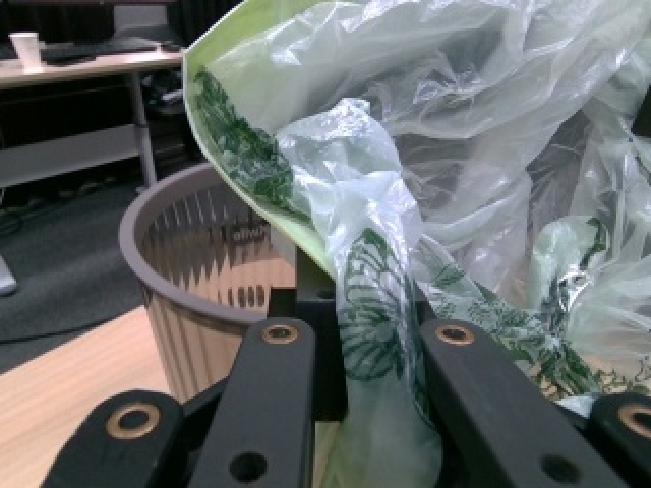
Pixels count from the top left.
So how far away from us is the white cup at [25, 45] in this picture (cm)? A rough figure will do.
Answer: About 131cm.
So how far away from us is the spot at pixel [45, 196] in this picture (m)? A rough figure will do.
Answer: About 2.11m.
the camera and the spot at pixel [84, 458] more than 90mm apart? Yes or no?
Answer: no
